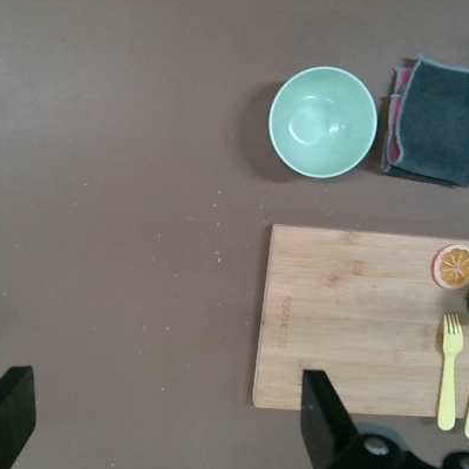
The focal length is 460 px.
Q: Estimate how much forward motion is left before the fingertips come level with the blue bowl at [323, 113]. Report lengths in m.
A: In the gripper's forward direction, the gap from the tips to the blue bowl at [323, 113] measures 0.386 m.
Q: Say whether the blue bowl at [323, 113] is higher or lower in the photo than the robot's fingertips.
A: The blue bowl at [323, 113] is higher in the photo.
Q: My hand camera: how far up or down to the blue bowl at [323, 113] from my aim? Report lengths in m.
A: According to the wrist camera, the blue bowl at [323, 113] sits relative to the claw's center line at 0.136 m up.
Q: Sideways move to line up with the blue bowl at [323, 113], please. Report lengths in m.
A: With respect to the gripper tips, the lateral displacement of the blue bowl at [323, 113] is 0.156 m right.
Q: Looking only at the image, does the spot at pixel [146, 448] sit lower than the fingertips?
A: Yes.
